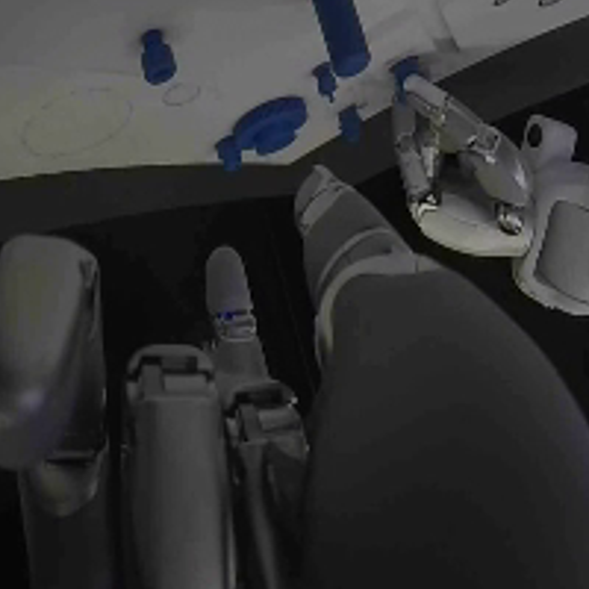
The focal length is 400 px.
camera distance: the surface at <231, 101> less than the surface at <348, 66>?
A. No
B. Yes
Answer:
A.
camera distance: the surface at <519, 1> less than the surface at <304, 19>?
A. No
B. Yes
Answer:
A.
camera distance: the surface at <319, 19> less than the surface at <331, 104>?
A. Yes
B. No
Answer:
A.
depth of the surface at <472, 60>
A. 683 millimeters
B. 157 millimeters
C. 328 millimeters
D. 75 millimeters
Answer:
C.
Tell me how far it is between the surface at <331, 104> and the surface at <519, 1>.
A. 175 millimeters
B. 278 millimeters
C. 110 millimeters
D. 69 millimeters
Answer:
A.
Could you work out the distance between the surface at <231, 101> and the surface at <304, 19>?
A. 37 millimeters
B. 101 millimeters
C. 23 millimeters
D. 61 millimeters
Answer:
B.
